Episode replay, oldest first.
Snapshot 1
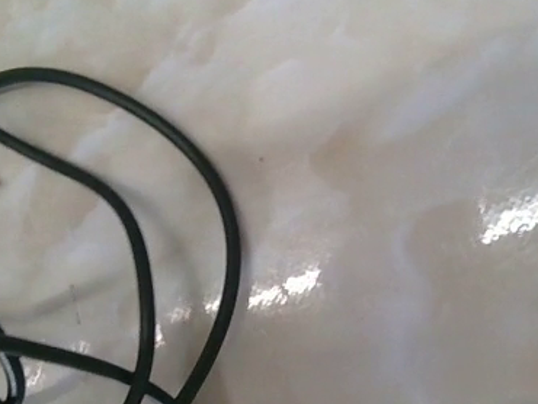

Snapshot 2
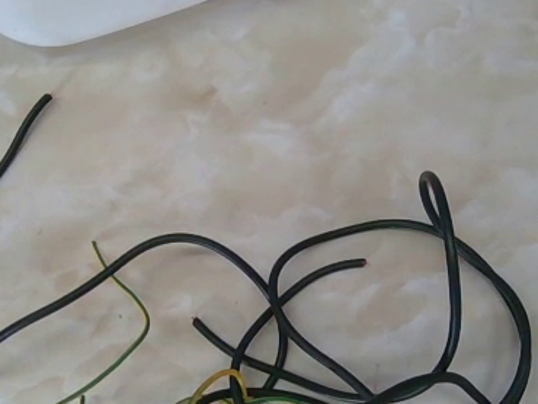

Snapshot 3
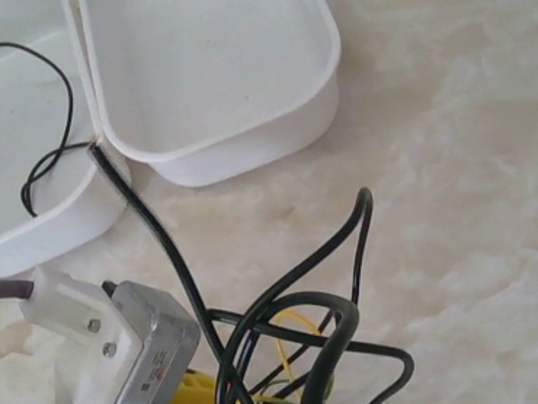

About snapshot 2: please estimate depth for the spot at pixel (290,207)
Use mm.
221 mm
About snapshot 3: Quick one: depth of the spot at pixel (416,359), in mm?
328 mm
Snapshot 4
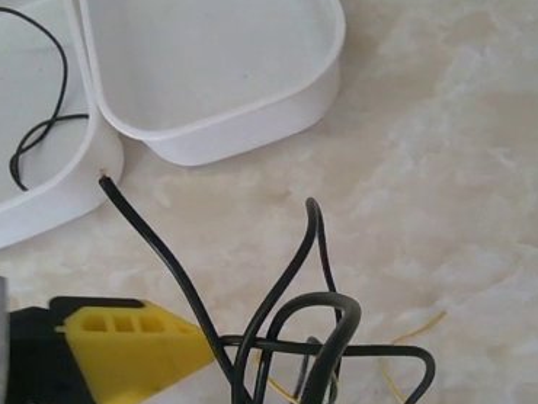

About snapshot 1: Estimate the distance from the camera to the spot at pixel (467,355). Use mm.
110 mm
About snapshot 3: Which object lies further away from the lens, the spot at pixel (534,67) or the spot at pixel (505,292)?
the spot at pixel (534,67)
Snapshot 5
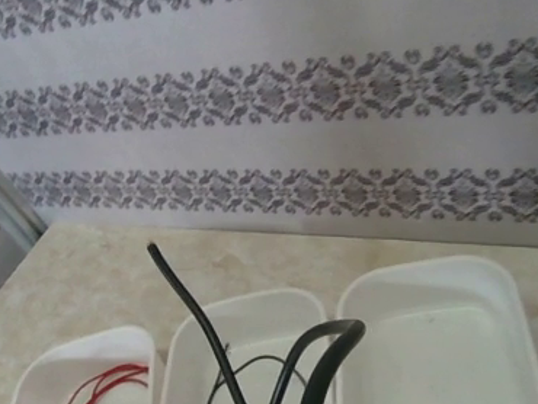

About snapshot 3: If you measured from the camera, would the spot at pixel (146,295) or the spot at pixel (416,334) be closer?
the spot at pixel (146,295)
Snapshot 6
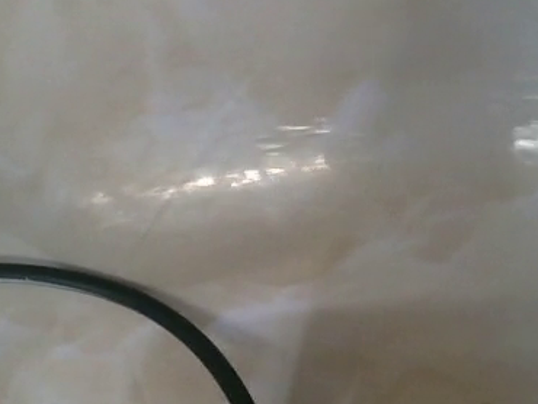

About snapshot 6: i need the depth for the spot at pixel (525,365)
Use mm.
80 mm
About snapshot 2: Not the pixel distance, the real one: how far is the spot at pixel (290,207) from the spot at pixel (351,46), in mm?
75 mm
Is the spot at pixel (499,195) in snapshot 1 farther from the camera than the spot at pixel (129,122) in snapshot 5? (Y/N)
N
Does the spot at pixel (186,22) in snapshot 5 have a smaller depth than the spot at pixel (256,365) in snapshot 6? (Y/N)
N
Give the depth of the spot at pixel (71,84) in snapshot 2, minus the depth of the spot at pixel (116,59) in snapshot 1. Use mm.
122 mm
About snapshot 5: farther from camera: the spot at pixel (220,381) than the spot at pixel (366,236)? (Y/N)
N
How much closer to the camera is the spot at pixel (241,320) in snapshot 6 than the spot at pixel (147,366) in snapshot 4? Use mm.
151 mm
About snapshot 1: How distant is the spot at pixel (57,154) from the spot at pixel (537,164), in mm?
102 mm
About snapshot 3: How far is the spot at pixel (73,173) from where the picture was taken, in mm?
453 mm
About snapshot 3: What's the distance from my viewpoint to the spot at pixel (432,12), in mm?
434 mm
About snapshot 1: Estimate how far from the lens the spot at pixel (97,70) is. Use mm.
130 mm
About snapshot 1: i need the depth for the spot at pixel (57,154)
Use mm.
132 mm
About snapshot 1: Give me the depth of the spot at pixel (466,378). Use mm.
110 mm
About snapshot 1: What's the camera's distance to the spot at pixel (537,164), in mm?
109 mm
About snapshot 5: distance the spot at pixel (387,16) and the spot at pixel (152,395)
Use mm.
401 mm
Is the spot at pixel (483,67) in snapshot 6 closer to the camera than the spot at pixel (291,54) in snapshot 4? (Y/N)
Y
